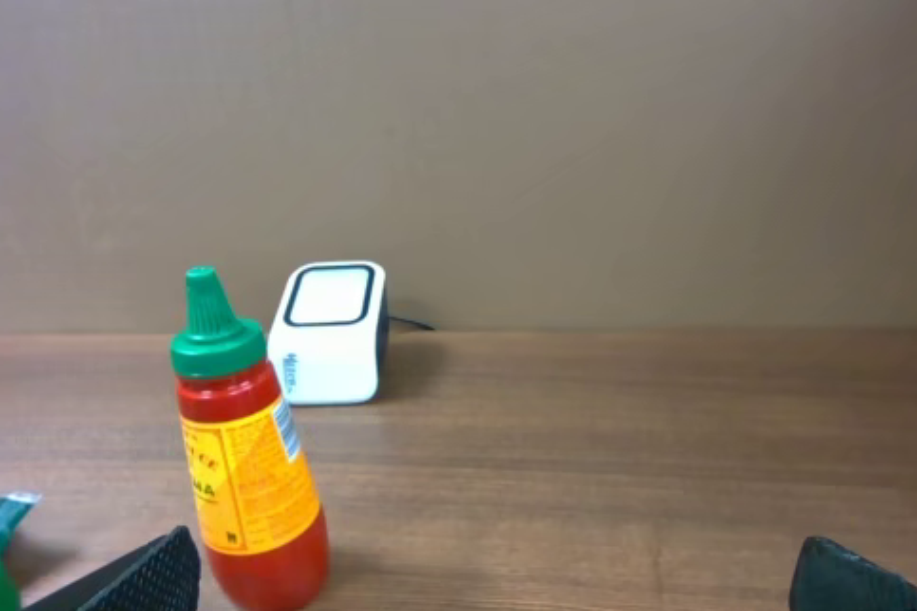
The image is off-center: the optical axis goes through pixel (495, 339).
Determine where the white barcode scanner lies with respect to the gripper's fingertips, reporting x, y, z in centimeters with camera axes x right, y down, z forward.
-13.7, -5.0, 42.1
